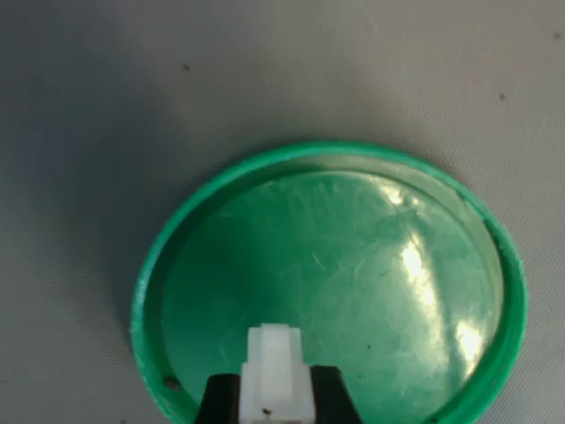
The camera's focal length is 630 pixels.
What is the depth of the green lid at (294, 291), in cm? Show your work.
True size ≈ 8.7 cm
Opposite edges: (144, 265), (523, 331)
Size in the image = √((523 − 144)² + (331 − 265)²) = 385 px
Depth = focal length × true size ÷ size in the image = 630 × 8.7 ÷ 385 = 14.2 cm
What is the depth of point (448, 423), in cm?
15.5
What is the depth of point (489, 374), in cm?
15.1
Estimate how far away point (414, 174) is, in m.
0.130
